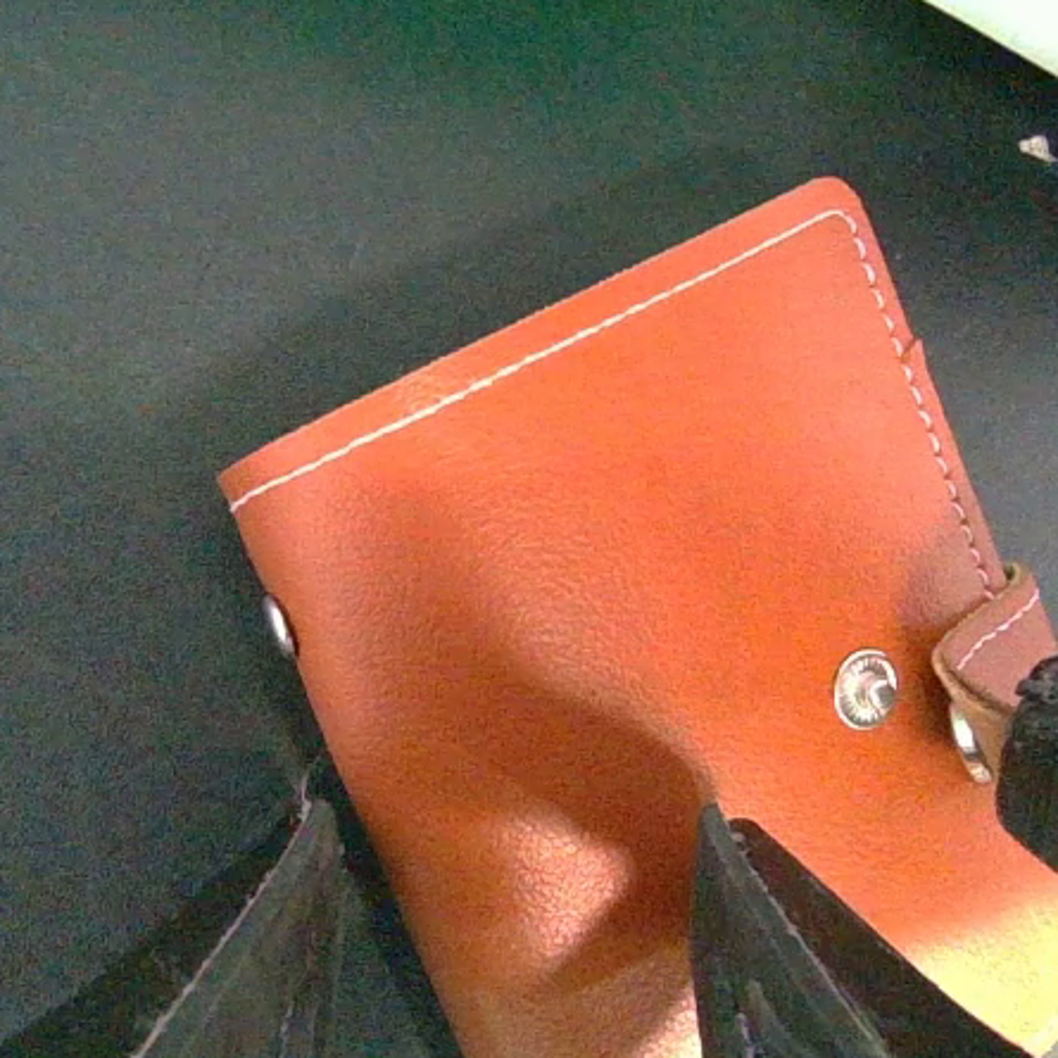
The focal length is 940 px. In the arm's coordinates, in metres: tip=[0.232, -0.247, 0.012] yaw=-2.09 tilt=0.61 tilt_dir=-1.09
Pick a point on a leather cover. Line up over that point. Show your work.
Leather cover: pixel (578, 567)
Where the gripper would land: (514, 866)
Gap right in the picture ≈ 0.005 m
Gap up in the picture ≈ 0.030 m
Picture right, in the arm's axes = (cos(yaw), sin(yaw)) = (cos(-2.09), sin(-2.09)) = (-0.496, -0.868)
Picture up, in the arm's axes = (-sin(yaw), cos(yaw)) = (0.868, -0.496)
Move = gap right × picture right + gap up × picture up = 0.005 × (-0.496, -0.868) + 0.030 × (0.868, -0.496) = (0.024, -0.019) m
Target = tip + move = (0.232, -0.247) + (0.024, -0.019) = (0.256, -0.266) m
Length of the move = √(0.024² + (-0.019)²) = 0.031 m
Lined up before the move (within 0.02 m)? 0.031 ≥ 0.02, so no
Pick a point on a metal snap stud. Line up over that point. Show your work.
Metal snap stud: pixel (868, 678)
Where the gripper would land: (514, 866)
Gap right in the picture ≈ 0.039 m
Gap up in the picture ≈ 0.018 m
Picture right, in the arm's axes = (cos(yaw), sin(yaw)) = (cos(-2.09), sin(-2.09)) = (-0.496, -0.868)
Picture up, in the arm's axes = (-sin(yaw), cos(yaw)) = (0.868, -0.496)
Move = gap right × picture right + gap up × picture up = 0.039 × (-0.496, -0.868) + 0.018 × (0.868, -0.496) = (-0.004, -0.043) m
Target = tip + move = (0.232, -0.247) + (-0.004, -0.043) = (0.228, -0.290) m
Length of the move = √((-0.004)² + (-0.043)²) = 0.043 m
Lined up before the move (within 0.02 m)? 0.043 ≥ 0.02, so no
